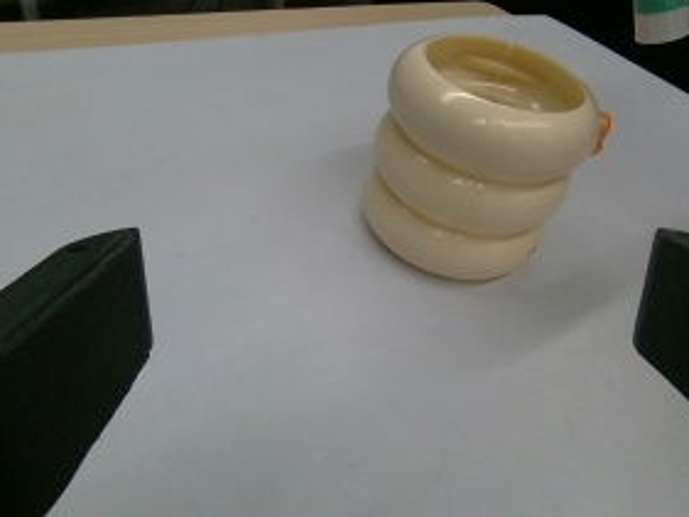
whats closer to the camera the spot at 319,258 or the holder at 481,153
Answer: Going with the holder at 481,153.
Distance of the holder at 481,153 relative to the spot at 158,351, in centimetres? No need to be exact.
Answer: I'd say 16 centimetres.
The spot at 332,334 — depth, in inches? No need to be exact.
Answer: 10 inches from the camera.
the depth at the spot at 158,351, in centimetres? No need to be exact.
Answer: That's 23 centimetres.
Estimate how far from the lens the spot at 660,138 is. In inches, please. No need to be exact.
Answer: 18 inches, roughly.
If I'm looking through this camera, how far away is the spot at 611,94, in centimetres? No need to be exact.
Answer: That's 51 centimetres.
